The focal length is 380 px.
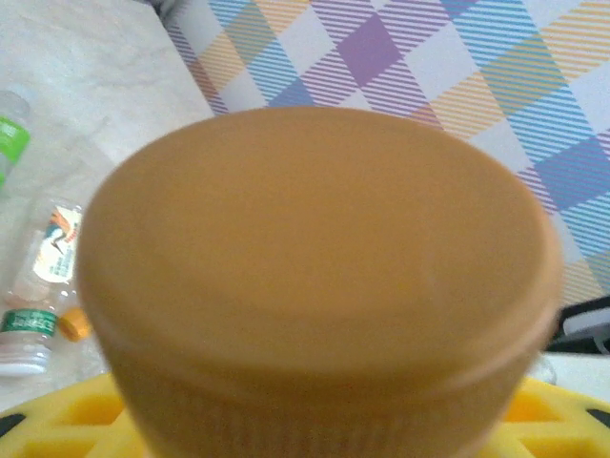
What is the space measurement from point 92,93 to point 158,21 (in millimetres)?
290

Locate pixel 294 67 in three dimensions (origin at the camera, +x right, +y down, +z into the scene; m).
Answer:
(-0.011, -0.314, 0.720)

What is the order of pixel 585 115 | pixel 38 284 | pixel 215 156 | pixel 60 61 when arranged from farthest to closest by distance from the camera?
pixel 585 115 → pixel 60 61 → pixel 38 284 → pixel 215 156

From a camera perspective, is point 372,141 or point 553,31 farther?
point 553,31

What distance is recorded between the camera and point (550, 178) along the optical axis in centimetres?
59.3

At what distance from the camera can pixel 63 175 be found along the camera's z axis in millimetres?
443

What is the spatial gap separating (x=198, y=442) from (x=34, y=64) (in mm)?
592

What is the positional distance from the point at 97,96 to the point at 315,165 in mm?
582

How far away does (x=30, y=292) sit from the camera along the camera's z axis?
1.051 feet

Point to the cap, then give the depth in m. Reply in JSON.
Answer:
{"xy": [315, 277], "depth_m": 0.049}

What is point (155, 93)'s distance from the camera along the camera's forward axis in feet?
2.063

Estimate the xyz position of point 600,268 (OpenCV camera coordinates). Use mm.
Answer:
(490, 62, 602)

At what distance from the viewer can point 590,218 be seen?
58.7 centimetres

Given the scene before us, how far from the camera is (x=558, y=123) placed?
1.858 ft

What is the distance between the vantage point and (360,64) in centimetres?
66.7

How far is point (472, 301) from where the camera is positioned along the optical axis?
0.048 meters

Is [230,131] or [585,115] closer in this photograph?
[230,131]

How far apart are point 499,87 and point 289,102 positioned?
0.374 metres
